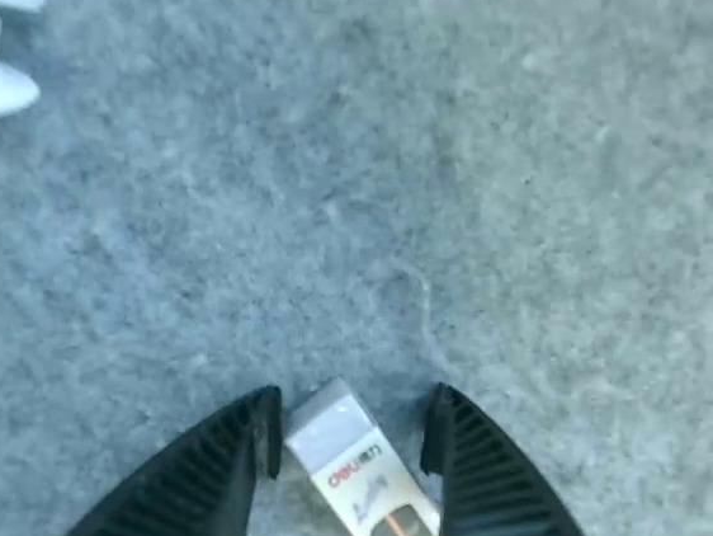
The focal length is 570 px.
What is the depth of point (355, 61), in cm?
11.8
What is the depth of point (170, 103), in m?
0.11
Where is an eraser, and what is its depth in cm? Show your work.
Location: (364, 493)
Edges: (338, 519), (407, 468)
Apparent size = sqrt((407 - 338)**2 + (519 - 468)**2) = 86 px
Real size ~ 1.6 cm
Distance = focal length * real size / apparent size = 570 * 1.6 / 86 = 10.6 cm
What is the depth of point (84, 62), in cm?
11.1
